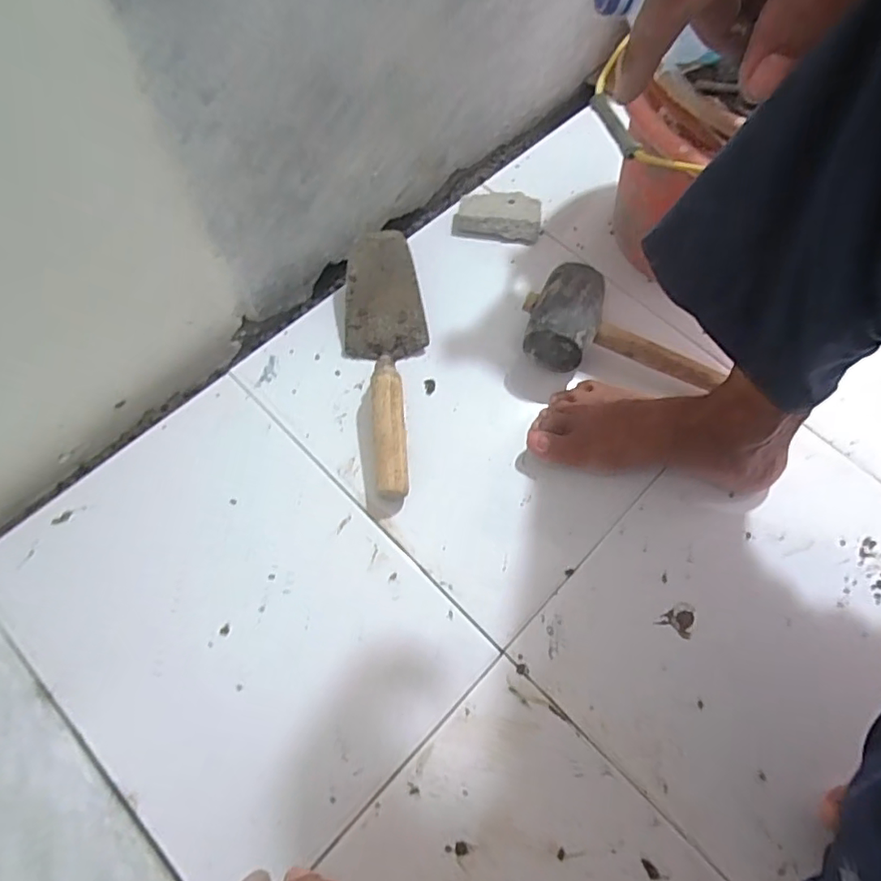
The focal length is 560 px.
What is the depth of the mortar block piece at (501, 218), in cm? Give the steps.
Edges: (453, 215), (541, 224)
Real size ≈ 10.8 cm
Size in pixels = √((541 - 453)² + (224 - 215)²) = 88 px
Distance = focal length · real size / size in pixels = 560 · 10.8 / 88 = 68.7 cm
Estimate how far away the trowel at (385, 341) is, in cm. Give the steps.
Edges: (386, 229), (385, 499)
Real size ≈ 28.3 cm
Size in pixels = √((386 - 385)² + (499 - 229)²) = 270 px
Distance = focal length · real size / size in pixels = 560 · 28.3 / 270 = 58.7 cm
